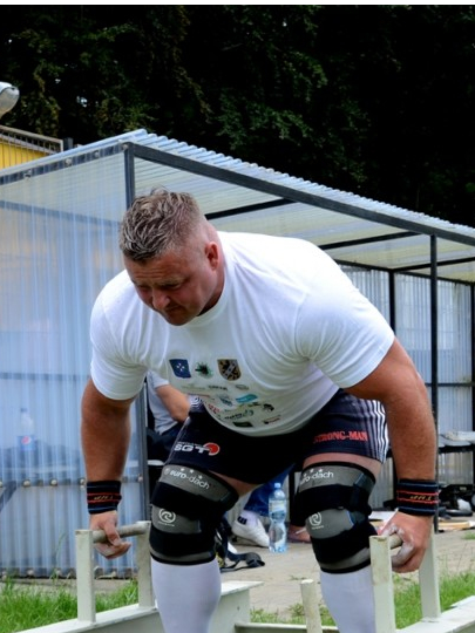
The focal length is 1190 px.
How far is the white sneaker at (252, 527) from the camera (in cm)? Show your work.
Edge pixels: (249, 511), (249, 546)
Real span across the view ~ 25.4 cm
Apparent span = 546 - 511 = 35 px
Depth = focal length * real span / apparent span = 1190 * 25.4 / 35 = 863.6 cm
